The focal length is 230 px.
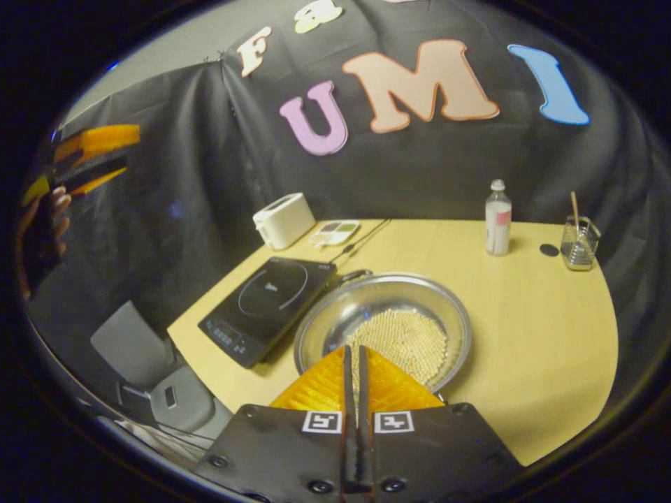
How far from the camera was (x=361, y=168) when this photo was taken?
2.283 ft

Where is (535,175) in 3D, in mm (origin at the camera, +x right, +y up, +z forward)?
(528, 242, 387)

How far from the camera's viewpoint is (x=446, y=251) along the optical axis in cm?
53.5

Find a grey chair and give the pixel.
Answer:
(136, 363)

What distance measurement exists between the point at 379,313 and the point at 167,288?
97.5 cm

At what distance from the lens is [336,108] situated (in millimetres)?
584

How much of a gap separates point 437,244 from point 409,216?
0.19 m

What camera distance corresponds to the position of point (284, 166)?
33.74 inches

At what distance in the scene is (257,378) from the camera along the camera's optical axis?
351 millimetres

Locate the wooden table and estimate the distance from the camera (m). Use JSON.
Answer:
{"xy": [535, 328], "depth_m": 0.251}

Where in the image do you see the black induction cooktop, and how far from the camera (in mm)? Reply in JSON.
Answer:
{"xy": [269, 297], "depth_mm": 490}

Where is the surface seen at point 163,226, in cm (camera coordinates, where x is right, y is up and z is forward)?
(-78.7, 13.6, 80.0)

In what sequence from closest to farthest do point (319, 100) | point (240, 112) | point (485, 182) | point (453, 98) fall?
point (453, 98) → point (485, 182) → point (319, 100) → point (240, 112)

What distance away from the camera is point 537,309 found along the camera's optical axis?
0.28 meters

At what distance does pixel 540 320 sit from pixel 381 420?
1.339 ft

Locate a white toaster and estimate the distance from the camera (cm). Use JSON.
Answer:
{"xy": [283, 219], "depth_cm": 78.5}

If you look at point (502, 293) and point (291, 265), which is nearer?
point (502, 293)

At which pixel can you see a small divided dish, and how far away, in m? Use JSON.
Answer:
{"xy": [333, 231], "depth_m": 0.797}

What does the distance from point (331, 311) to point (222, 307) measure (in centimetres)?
29.1

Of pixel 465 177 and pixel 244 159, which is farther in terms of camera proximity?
pixel 244 159

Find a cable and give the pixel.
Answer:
(363, 239)

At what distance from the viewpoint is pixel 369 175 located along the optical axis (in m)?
0.70

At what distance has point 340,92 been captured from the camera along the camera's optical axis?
1.763ft
